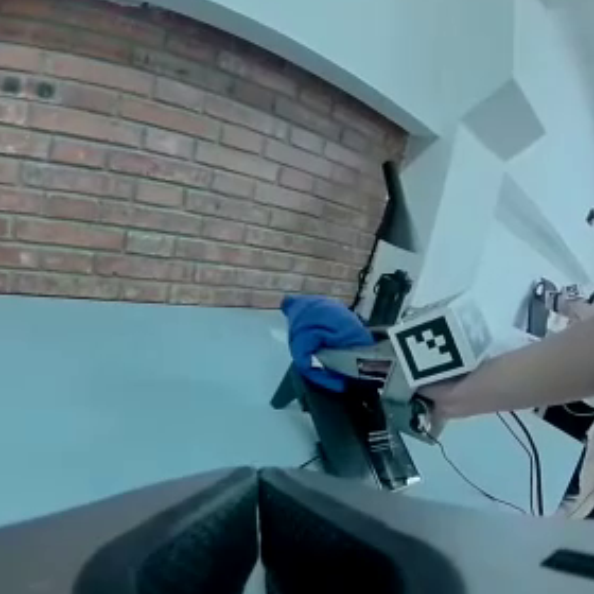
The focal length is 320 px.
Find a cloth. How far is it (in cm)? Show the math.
Pixel: (323, 327)
Opposite edges: (294, 374), (340, 303)
Span in the image = √((340 - 294)² + (374 - 303)²) = 85 px
Real span ≈ 10.5 cm
Depth = focal length · real span / span in the image = 320 · 10.5 / 85 = 39.5 cm
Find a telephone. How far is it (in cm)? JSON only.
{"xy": [355, 433], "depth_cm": 36.6}
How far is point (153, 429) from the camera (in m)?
0.37
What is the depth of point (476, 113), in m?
0.81
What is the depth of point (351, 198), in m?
0.96
